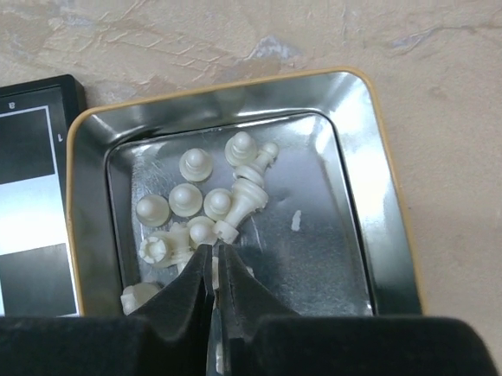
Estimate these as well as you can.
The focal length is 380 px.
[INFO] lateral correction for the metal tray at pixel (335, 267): Right: 56 mm
